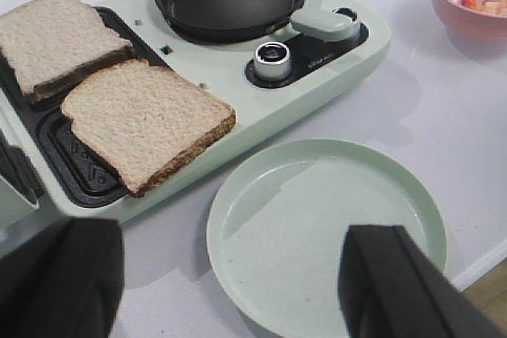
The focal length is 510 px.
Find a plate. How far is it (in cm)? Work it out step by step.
Position in the image: (283, 211)
Endpoints: (235, 303), (403, 167)
Size in the image = √((403 − 235)² + (303 − 167)²) = 216 px
True size ≈ 18.1 cm
Depth = focal length × true size ÷ size in the image = 510 × 18.1 ÷ 216 = 42.7 cm
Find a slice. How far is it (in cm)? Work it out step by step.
Position in the image: (146, 119)
Endpoints: (96, 152), (187, 82)
Size in the image = √((187 − 96)² + (152 − 82)²) = 115 px
True size ≈ 10.0 cm
Depth = focal length × true size ÷ size in the image = 510 × 10.0 ÷ 115 = 44.3 cm
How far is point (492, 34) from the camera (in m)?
0.516
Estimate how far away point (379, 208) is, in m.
0.429
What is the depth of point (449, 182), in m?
0.449
